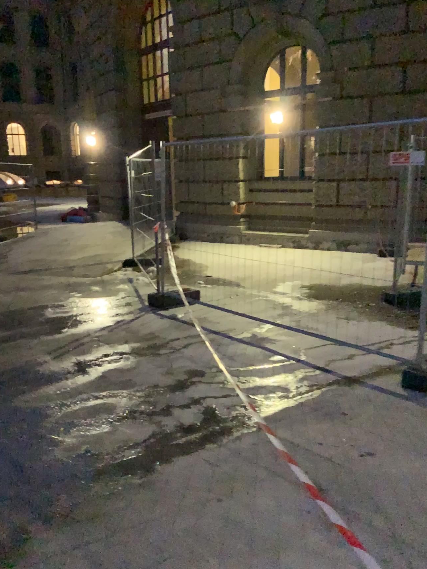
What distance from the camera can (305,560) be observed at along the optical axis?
83.7 inches

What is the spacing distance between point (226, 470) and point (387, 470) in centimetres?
85

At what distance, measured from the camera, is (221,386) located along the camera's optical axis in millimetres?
3941

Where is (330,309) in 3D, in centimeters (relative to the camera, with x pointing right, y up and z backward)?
(105, -23, -472)

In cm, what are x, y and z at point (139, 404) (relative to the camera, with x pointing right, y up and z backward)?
(-51, -83, -364)

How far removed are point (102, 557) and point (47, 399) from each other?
1.75m

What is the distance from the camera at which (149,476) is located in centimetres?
275

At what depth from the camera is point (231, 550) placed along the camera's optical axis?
218 cm

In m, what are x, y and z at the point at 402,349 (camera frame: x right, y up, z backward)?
(1.49, -0.52, -4.15)

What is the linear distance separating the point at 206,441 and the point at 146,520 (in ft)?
2.63

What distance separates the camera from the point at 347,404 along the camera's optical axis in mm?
3608

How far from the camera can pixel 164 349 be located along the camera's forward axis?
470cm

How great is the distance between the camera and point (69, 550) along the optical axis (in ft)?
7.19

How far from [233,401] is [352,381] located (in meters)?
0.96

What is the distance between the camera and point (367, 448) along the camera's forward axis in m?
3.01

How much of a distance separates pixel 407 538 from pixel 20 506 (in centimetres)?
176

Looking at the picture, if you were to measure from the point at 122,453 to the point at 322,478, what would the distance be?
3.66 ft

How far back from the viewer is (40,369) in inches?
169
